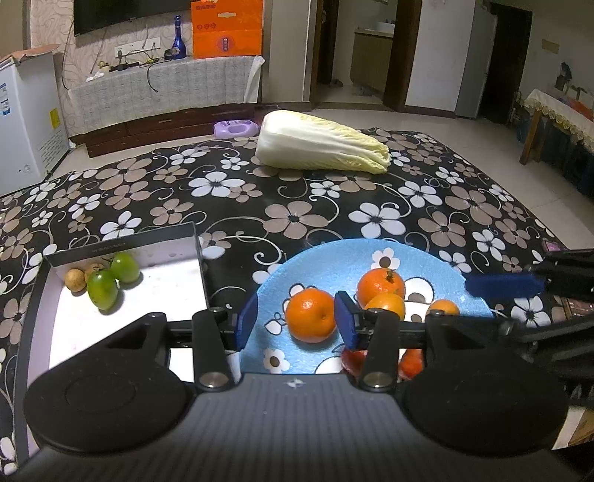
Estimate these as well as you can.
Tell me which of the spot at pixel <493, 127> and the spot at pixel <238, 216> is more distant from the lens.
1: the spot at pixel <238, 216>
2: the spot at pixel <493, 127>
Answer: 2: the spot at pixel <493, 127>
Range to the spot at pixel <320, 231>?
1: 0.31 m
2: 0.84 m
3: 0.51 m
Answer: 1: 0.31 m
Please tell me the depth of the spot at pixel <205, 89> as seen from the camera.
1: 2.70 m
2: 1.41 m
Answer: 2: 1.41 m
